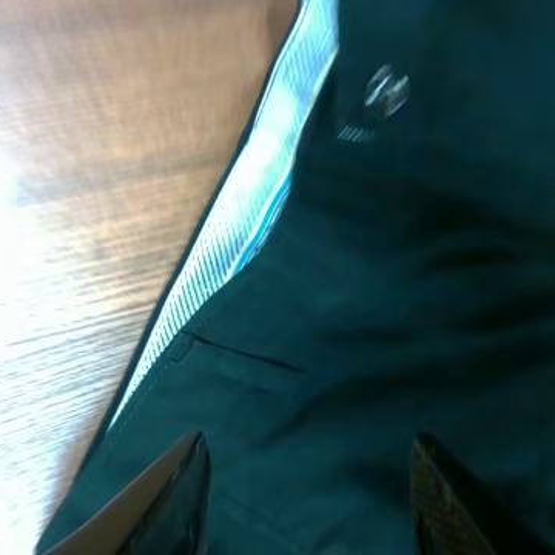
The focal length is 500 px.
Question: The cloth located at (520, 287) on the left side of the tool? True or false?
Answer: false

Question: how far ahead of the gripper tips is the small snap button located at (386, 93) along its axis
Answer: 136 millimetres

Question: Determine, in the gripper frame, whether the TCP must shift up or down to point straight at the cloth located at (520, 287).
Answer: down

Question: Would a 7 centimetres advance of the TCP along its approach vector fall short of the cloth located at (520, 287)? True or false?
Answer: true

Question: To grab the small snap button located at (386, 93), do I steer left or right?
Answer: right

